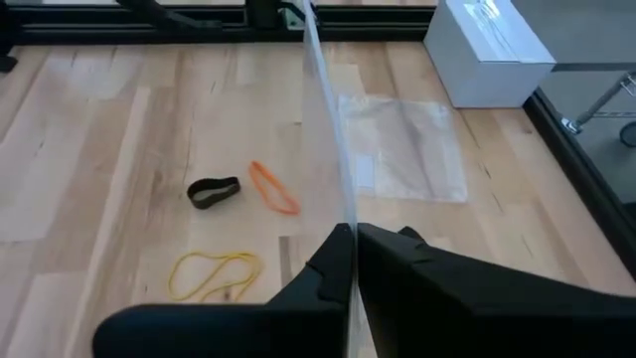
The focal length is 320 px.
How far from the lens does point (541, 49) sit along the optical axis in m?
0.41

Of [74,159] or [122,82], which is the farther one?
[122,82]

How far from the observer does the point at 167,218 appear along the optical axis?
13.09 inches

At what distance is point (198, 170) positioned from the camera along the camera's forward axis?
1.207 ft

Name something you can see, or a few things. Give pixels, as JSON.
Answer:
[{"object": "yellow band", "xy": [214, 270]}]

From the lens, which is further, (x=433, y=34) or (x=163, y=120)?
(x=433, y=34)

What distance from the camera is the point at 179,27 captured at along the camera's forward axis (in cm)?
47.7

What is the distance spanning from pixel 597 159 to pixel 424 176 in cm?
148.3

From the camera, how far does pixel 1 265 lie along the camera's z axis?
0.968 ft

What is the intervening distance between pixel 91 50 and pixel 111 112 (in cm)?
14.5

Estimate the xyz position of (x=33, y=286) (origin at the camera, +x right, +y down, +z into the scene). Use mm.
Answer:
(-257, 95, 286)

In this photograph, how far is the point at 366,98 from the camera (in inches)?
17.77

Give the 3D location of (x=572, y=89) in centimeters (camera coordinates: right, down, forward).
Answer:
(132.7, -47.7, 167.3)

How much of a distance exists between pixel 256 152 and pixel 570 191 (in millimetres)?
383

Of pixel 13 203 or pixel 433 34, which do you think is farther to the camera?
pixel 433 34

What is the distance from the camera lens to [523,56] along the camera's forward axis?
398mm

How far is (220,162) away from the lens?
0.38m

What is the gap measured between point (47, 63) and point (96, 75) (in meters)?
0.08
